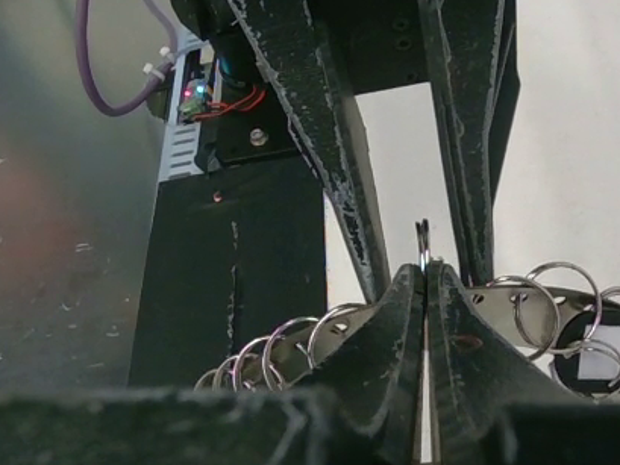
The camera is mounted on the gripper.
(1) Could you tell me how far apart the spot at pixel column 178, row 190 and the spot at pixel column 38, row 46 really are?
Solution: 10.2in
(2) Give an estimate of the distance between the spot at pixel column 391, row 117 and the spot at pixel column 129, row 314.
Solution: 9.0in
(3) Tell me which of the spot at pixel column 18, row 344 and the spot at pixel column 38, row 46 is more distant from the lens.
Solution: The spot at pixel column 38, row 46
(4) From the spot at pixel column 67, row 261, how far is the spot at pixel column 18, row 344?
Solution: 2.5in
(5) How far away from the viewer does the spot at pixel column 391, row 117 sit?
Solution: 19.5in
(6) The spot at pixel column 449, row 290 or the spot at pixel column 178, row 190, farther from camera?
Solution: The spot at pixel column 178, row 190
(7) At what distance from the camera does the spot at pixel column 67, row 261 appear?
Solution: 19.9in
